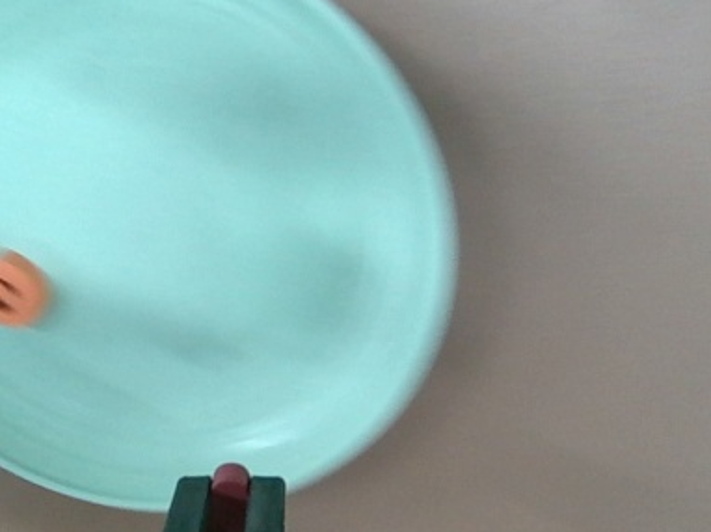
spatial distance the spot at [261, 387] to the spot at [23, 73] (inches): 5.2
measured depth of the spot at [53, 235] (inches): 9.2
camera-to-spot at [226, 272] distance (inches): 9.5
straight-line distance the spot at [43, 490] to the spot at [226, 272] (inches): 5.1
Distance (the spot at [53, 235], the spot at [507, 462]) (inches): 7.3
